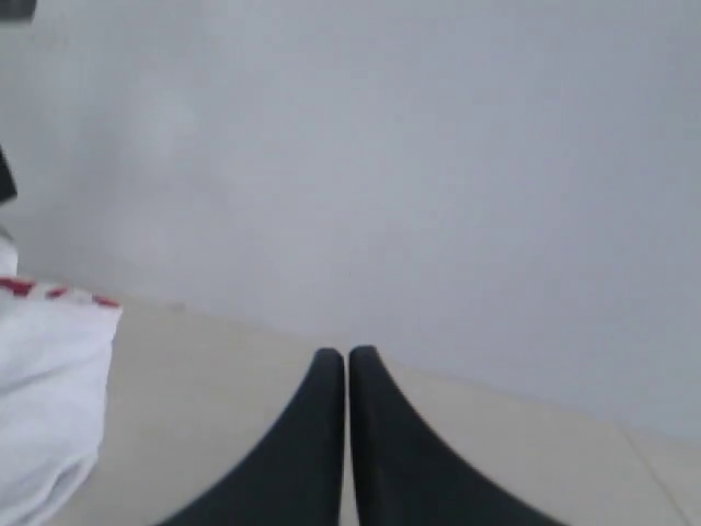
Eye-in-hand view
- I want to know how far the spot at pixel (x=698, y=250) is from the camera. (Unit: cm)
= 54
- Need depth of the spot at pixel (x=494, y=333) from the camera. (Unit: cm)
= 60
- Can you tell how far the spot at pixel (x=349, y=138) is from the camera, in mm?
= 544
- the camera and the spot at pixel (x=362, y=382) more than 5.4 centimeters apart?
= Yes
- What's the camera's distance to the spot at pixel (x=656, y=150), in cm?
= 51
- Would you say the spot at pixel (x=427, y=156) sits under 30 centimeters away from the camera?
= No
